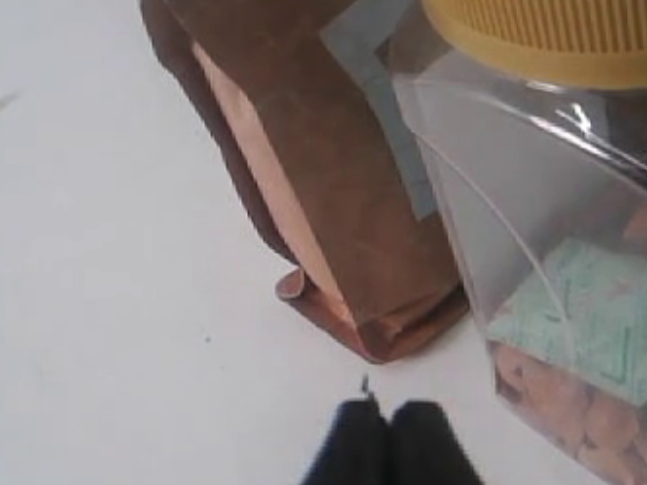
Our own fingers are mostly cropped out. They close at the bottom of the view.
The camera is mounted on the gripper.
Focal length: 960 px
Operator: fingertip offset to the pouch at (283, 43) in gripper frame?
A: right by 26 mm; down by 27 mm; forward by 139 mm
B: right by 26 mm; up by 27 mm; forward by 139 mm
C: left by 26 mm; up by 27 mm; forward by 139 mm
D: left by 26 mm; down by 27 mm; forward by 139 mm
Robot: C
